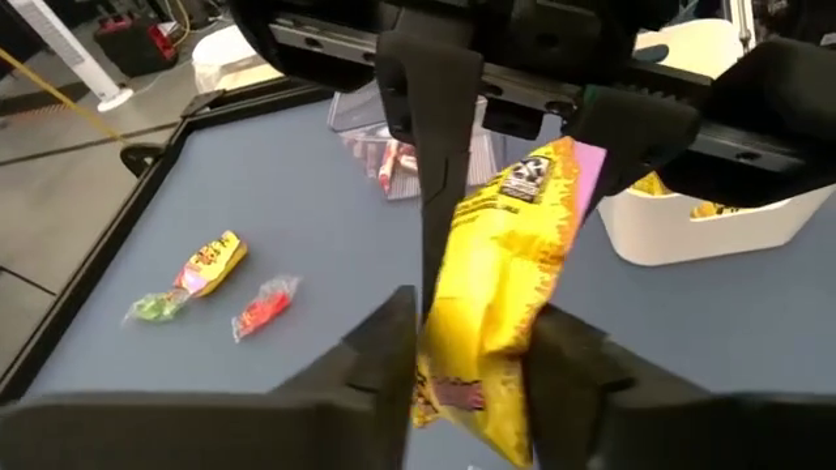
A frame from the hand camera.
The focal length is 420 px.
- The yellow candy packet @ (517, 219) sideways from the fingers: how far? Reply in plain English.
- Centering the tool tip on the yellow candy packet @ (517, 219) calls for a sideways translation of 1.1cm right.
